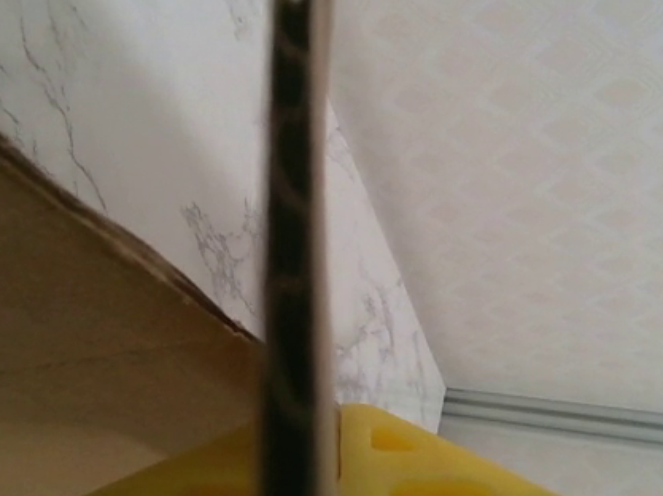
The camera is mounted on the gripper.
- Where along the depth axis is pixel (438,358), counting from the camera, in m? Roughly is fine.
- 0.76 metres
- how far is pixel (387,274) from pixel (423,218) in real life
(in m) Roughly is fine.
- 0.06 metres
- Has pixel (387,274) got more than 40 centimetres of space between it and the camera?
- yes
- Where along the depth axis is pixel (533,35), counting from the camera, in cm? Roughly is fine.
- 39 centimetres
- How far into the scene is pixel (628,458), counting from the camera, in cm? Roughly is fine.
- 75 centimetres
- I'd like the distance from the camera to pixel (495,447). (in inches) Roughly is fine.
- 32 inches
